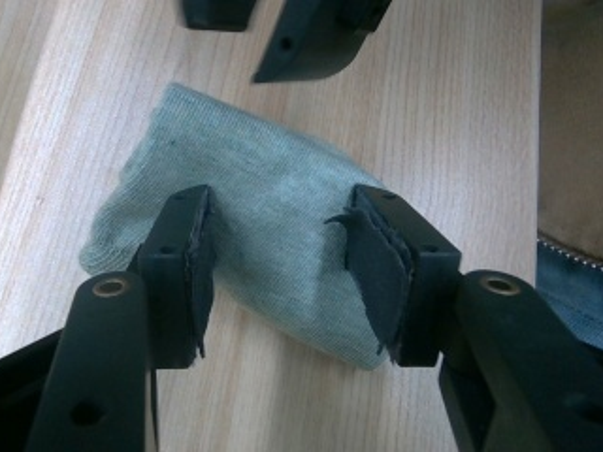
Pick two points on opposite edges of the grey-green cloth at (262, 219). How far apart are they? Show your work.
Physical size ≈ 4.3 cm
Endpoints: (235, 297), (293, 132)
Size in pixels = √((293 − 235)² + (297 − 132)²) = 175 px
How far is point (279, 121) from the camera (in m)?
0.139
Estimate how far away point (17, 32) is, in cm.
15.5
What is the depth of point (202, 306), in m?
0.083
